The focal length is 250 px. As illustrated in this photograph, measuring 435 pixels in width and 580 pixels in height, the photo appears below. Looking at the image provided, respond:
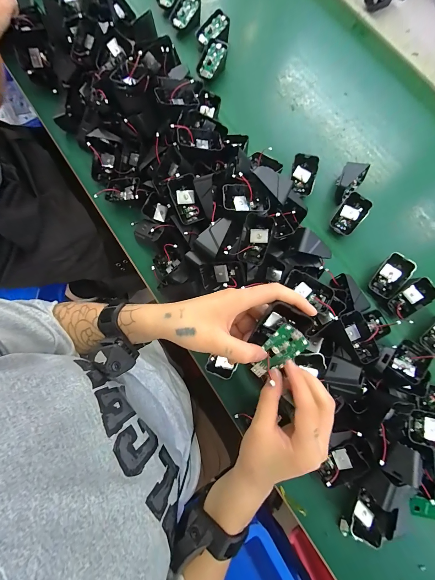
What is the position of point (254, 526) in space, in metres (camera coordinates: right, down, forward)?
(0.070, 0.437, 0.456)

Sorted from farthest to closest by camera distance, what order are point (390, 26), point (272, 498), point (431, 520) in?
point (272, 498) → point (390, 26) → point (431, 520)

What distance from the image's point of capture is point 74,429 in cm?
21.3

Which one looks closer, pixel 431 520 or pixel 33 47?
pixel 431 520

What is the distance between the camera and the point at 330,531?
1.176 ft

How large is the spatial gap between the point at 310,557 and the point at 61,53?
154.5 cm

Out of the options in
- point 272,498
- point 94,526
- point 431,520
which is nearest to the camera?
point 94,526

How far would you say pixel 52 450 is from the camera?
190 mm

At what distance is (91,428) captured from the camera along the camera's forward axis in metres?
0.228

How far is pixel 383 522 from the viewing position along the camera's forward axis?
32.7 centimetres

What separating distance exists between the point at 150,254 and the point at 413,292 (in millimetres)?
448

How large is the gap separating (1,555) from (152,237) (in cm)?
37.6

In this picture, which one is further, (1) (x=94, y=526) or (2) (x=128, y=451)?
(2) (x=128, y=451)

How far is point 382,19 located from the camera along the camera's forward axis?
572 mm

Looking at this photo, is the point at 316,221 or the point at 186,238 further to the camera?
the point at 316,221

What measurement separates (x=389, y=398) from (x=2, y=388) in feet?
1.389

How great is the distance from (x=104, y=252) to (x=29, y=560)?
1.727 feet

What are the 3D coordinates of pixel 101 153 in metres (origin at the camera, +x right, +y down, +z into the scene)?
(-0.210, -0.248, 0.476)

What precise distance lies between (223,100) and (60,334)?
1.133m

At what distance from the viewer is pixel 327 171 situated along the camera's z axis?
49.2 centimetres

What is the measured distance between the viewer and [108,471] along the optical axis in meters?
0.216

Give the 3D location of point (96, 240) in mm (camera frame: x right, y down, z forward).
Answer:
(-259, -105, 557)

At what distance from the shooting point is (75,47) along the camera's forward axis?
0.478 metres
